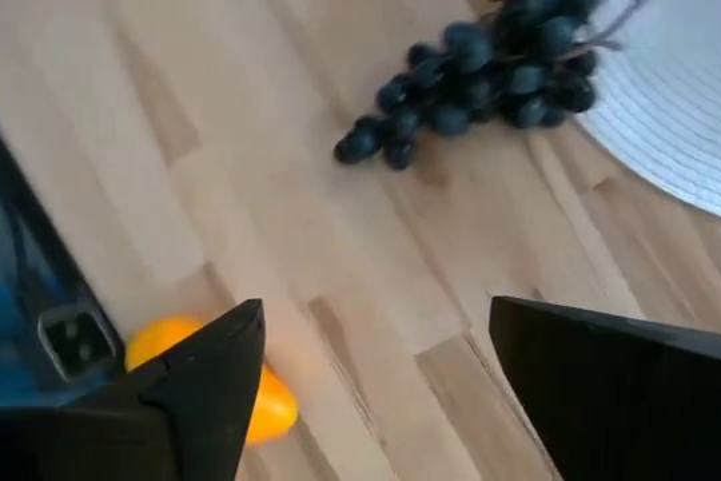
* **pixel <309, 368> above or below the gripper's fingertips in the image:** below
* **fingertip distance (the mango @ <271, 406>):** 175 millimetres
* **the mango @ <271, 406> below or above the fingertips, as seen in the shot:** below
